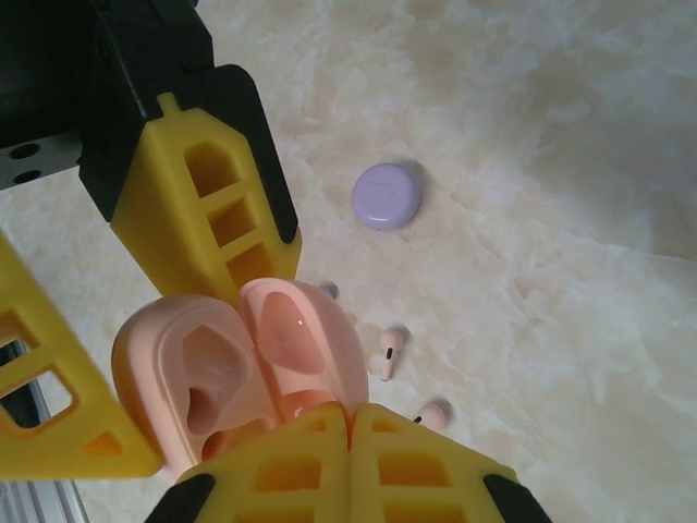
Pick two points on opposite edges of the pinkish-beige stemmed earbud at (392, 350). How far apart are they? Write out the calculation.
True size ≈ 2.7 cm
Endpoints: (392, 329), (392, 371)
Size in the image = 371 - 329 = 42 px
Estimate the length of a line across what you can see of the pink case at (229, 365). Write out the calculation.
True size ≈ 4.5 cm
Endpoints: (124, 404), (349, 323)
Size in the image = sqrt((349 - 124)^2 + (404 - 323)^2) = 239 px
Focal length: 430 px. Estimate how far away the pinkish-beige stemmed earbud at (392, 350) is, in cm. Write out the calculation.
Depth = focal length * true size / size in the image = 430 * 2.7 / 42 = 27.6 cm
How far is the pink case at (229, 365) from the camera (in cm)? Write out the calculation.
Depth = focal length * true size / size in the image = 430 * 4.5 / 239 = 8.1 cm
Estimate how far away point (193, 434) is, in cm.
7.8
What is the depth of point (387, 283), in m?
0.302
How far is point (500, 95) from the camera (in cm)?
30.5
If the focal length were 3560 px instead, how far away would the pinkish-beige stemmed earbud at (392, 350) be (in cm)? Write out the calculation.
Depth = focal length * true size / size in the image = 3560 * 2.7 / 42 = 228.9 cm
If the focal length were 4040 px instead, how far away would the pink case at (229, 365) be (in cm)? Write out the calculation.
Depth = focal length * true size / size in the image = 4040 * 4.5 / 239 = 76.1 cm
